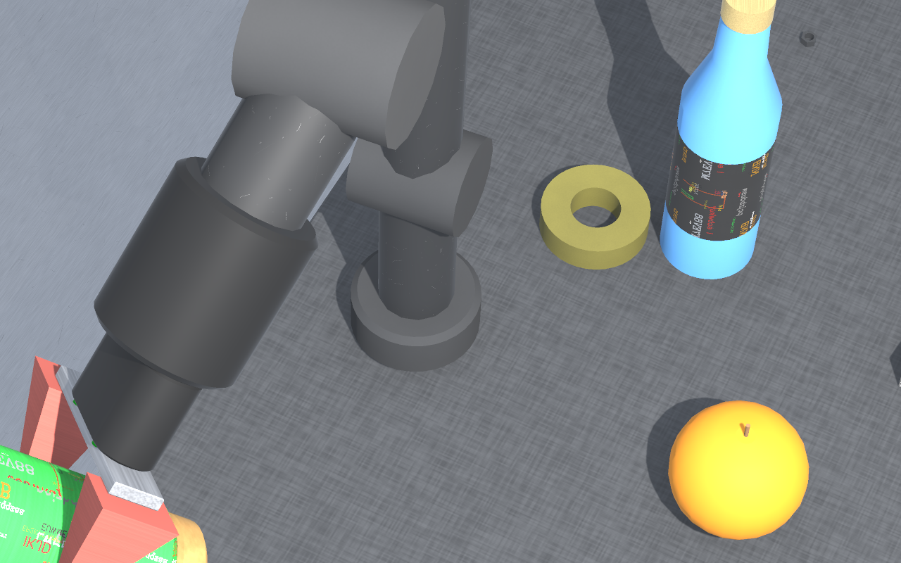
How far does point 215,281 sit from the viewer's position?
104.0cm

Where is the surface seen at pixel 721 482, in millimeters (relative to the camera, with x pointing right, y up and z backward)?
(153, -114, -1496)

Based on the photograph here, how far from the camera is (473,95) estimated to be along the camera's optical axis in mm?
1744

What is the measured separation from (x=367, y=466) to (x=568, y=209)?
8.65 inches

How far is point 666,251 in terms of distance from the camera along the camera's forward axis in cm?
166.4

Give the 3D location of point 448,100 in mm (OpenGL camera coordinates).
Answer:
(-1, 98, -1438)

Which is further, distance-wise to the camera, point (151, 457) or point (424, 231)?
point (424, 231)

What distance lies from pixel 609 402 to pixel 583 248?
104 mm

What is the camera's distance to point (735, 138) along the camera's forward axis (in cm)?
154.8

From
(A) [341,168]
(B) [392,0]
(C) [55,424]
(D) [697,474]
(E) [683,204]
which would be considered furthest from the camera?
(A) [341,168]

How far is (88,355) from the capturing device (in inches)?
103.55

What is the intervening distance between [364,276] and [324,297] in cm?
4.4

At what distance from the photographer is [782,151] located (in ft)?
5.652

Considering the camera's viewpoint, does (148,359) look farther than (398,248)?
No

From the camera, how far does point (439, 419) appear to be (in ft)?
5.224

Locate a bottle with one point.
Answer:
[723,148]

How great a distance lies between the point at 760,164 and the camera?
157.8 centimetres

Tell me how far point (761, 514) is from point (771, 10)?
28.5cm
